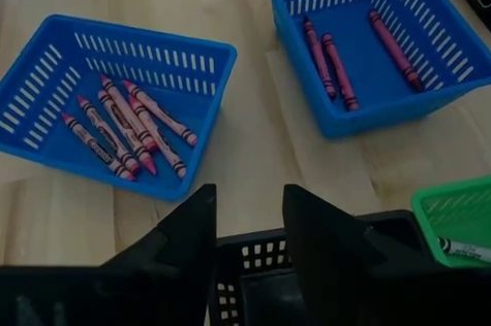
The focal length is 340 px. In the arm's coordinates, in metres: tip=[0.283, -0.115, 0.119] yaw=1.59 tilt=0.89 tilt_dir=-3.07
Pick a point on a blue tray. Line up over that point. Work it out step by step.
Blue tray: at (177, 66)
Spot straight below the gripper: (254, 261)
Offset right in the image ~ -0.051 m
Offset up in the image ~ 0.142 m
Image right, in the arm's axes = (cos(yaw), sin(yaw)) = (cos(1.59), sin(1.59)) = (-0.019, 1.000)
Image up, in the arm's axes = (-sin(yaw), cos(yaw)) = (-1.000, -0.019)
Move = offset right * image right + offset up * image up = -0.051 * (-0.019, 1.000) + 0.142 * (-1.000, -0.019) = (-0.141, -0.054) m
New position = tip + move = (0.283, -0.115) + (-0.141, -0.054) = (0.142, -0.169) m
Distance to move = sqrt((-0.141)**2 + (-0.054)**2) = 0.151 m
Already lined up (within 0.02 m)? 0.151 >= 0.02, so no
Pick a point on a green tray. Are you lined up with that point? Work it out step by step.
Green tray: at (485, 212)
Spot straight below the gripper: (254, 261)
Offset right in the image ~ 0.148 m
Offset up in the image ~ 0.030 m
Image right, in the arm's axes = (cos(yaw), sin(yaw)) = (cos(1.59), sin(1.59)) = (-0.019, 1.000)
Image up, in the arm's axes = (-sin(yaw), cos(yaw)) = (-1.000, -0.019)
Move = offset right * image right + offset up * image up = 0.148 * (-0.019, 1.000) + 0.030 * (-1.000, -0.019) = (-0.033, 0.147) m
New position = tip + move = (0.283, -0.115) + (-0.033, 0.147) = (0.250, 0.032) m
Distance to move = sqrt((-0.033)**2 + 0.147**2) = 0.151 m
Lined up (within 0.02 m)? 0.151 >= 0.02, so no
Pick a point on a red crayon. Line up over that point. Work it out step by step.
Red crayon: at (389, 40)
Spot straight below the gripper: (254, 261)
Offset right in the image ~ 0.122 m
Offset up in the image ~ 0.178 m
Image right, in the arm's axes = (cos(yaw), sin(yaw)) = (cos(1.59), sin(1.59)) = (-0.019, 1.000)
Image up, in the arm's axes = (-sin(yaw), cos(yaw)) = (-1.000, -0.019)
Move = offset right * image right + offset up * image up = 0.122 * (-0.019, 1.000) + 0.178 * (-1.000, -0.019) = (-0.180, 0.119) m
New position = tip + move = (0.283, -0.115) + (-0.180, 0.119) = (0.103, 0.004) m
Distance to move = sqrt((-0.180)**2 + 0.119**2) = 0.216 m
Already lined up (within 0.02 m)? 0.216 >= 0.02, so no
